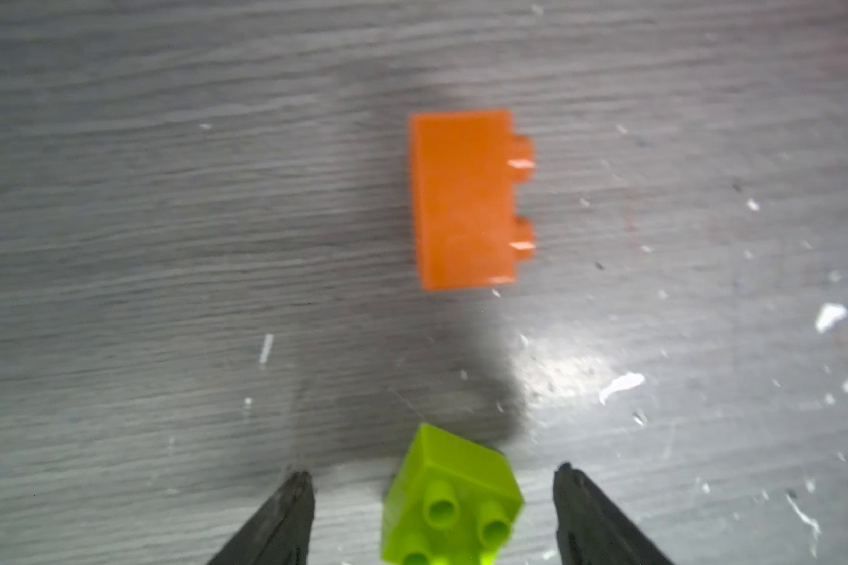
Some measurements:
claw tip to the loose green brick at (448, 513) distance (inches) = 0.7
